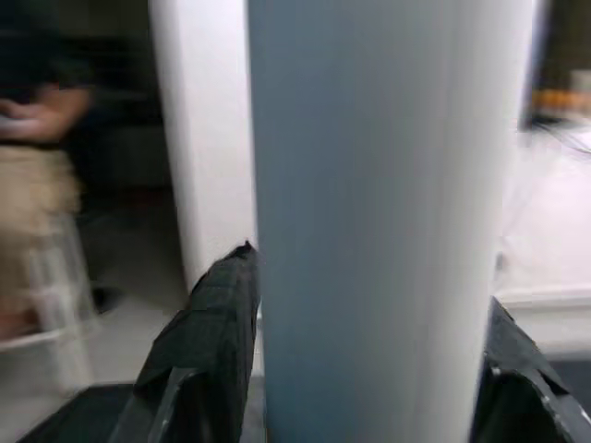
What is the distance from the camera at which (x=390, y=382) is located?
0.06m

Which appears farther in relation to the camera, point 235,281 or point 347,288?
point 235,281

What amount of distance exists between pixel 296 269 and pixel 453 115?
3.1cm

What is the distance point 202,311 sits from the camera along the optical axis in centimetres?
7.1

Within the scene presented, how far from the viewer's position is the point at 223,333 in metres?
0.07

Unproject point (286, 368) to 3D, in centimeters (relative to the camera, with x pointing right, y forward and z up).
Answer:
(-0.2, 6.2, -2.5)

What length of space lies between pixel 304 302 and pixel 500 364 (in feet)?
0.11

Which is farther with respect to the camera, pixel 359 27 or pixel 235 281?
pixel 235 281

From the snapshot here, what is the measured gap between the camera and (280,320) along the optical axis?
0.06 meters

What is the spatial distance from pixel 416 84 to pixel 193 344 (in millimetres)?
54

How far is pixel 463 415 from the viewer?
0.06 meters

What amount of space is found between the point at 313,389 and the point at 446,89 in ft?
0.16

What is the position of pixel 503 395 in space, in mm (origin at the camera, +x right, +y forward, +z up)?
(34, 62, -29)

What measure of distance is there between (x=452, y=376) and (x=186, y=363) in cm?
4.3

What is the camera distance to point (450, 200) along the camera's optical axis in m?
0.05

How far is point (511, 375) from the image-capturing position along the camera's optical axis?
60 mm

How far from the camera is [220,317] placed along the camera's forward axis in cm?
7.0

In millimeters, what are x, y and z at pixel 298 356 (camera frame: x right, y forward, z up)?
(0, 61, -23)

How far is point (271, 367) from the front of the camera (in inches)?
2.50

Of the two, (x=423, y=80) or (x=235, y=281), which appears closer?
(x=423, y=80)
